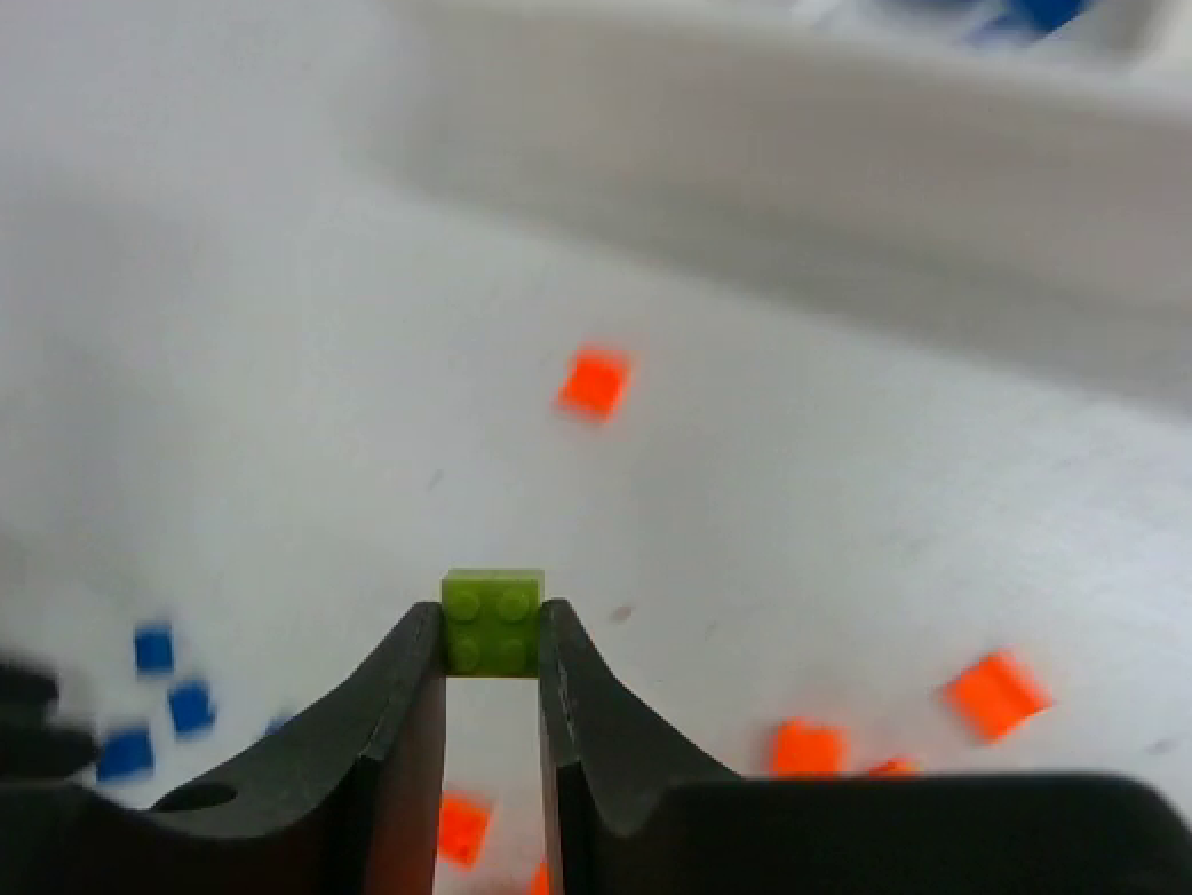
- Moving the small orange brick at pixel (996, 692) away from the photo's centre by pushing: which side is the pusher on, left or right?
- left
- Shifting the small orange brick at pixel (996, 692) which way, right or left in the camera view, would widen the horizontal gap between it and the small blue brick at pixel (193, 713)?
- right
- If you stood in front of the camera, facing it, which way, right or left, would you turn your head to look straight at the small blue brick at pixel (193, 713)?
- right
